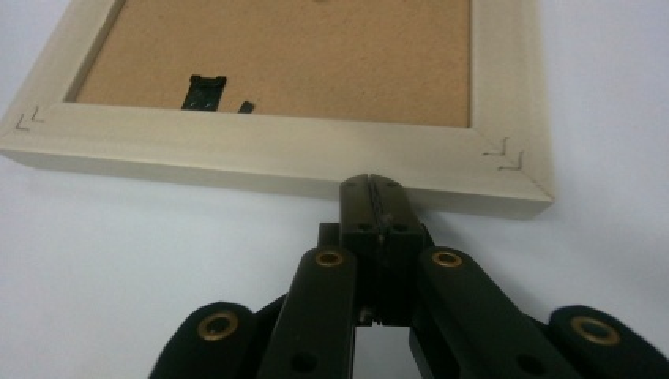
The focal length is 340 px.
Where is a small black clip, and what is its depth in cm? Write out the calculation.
Position in the image: (204, 93)
Edges: (187, 92), (220, 94)
Apparent span = √((220 − 187)² + (94 − 92)²) = 33 px
True span ≈ 1.4 cm
Distance from the camera = focal length × true span / apparent span = 340 × 1.4 / 33 = 14.4 cm
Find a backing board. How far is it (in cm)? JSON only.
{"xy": [302, 48], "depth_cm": 14.6}
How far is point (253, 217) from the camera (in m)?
0.129
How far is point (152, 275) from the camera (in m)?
0.125
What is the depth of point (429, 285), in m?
0.066
